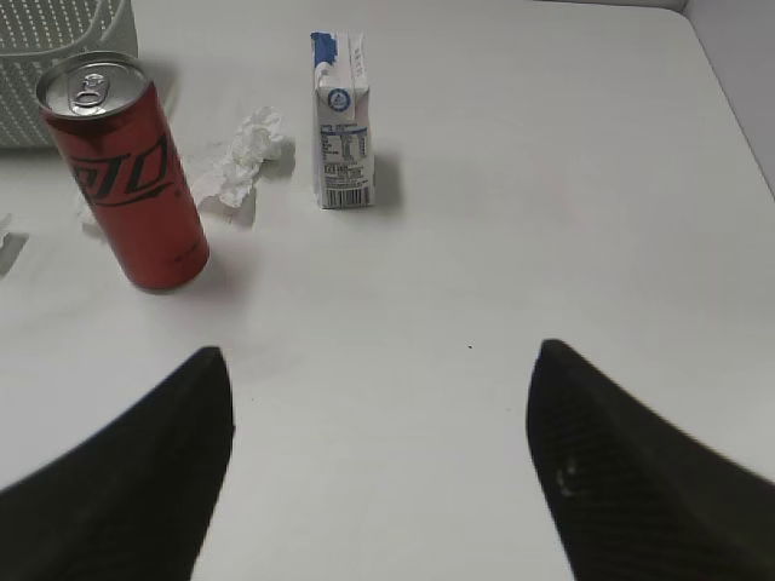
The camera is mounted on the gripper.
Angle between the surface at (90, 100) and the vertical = 88°
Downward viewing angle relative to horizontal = 54°
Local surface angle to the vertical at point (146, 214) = 1°
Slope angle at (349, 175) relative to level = 90°
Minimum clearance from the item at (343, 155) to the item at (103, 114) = 83 millimeters
